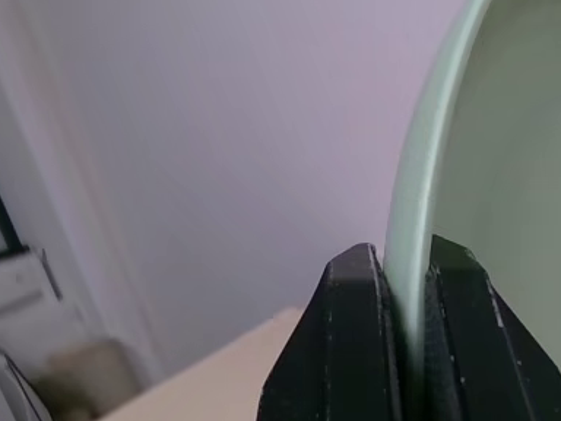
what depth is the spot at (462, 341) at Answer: It's about 0.064 m away.
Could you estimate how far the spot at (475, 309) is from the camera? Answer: About 0.067 m.
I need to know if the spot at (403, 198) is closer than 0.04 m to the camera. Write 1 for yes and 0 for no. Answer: 0
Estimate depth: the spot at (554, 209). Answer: That's 0.133 m.
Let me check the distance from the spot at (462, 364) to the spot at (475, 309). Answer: Best guess: 0.008 m.
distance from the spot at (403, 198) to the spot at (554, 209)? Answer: I'd say 0.075 m.
